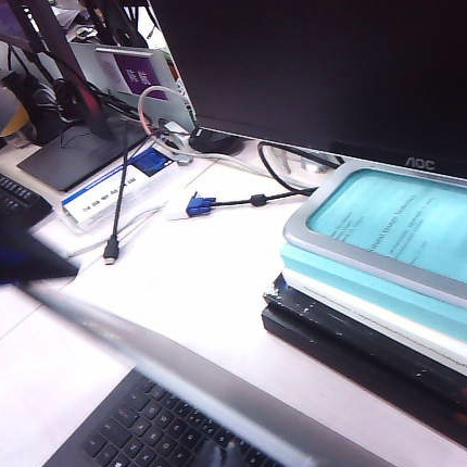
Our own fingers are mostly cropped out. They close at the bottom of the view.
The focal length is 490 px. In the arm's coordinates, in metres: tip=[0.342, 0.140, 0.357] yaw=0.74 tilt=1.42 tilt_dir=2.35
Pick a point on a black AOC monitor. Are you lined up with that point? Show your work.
Black AOC monitor: pixel (396, 76)
Going straight down, the gripper lands: below the image
Offset right in the image ≈ 0.078 m
Offset up in the image ≈ 0.288 m
Image right, in the arm's axes = (cos(yaw), sin(yaw)) = (cos(0.74), sin(0.74)) = (0.738, 0.674)
Image up, in the arm's axes = (-sin(yaw), cos(yaw)) = (-0.674, 0.738)
Move = offset right × image right + offset up × image up = 0.078 × (0.738, 0.674) + 0.288 × (-0.674, 0.738) = (-0.137, 0.265) m
Target = tip + move = (0.342, 0.140) + (-0.137, 0.265) = (0.205, 0.405) m
Distance to move = √((-0.137)² + 0.265²) = 0.298 m
Lined up (within 0.02 m)? 0.298 ≥ 0.02, so no
